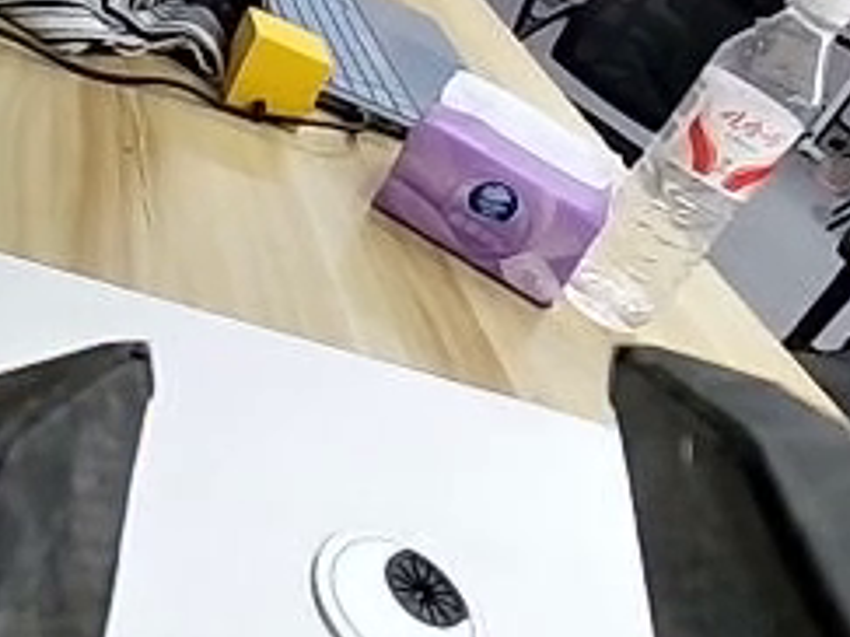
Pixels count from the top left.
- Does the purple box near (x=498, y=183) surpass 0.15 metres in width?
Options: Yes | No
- No
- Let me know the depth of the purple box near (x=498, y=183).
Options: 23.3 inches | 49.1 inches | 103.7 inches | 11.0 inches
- 23.3 inches
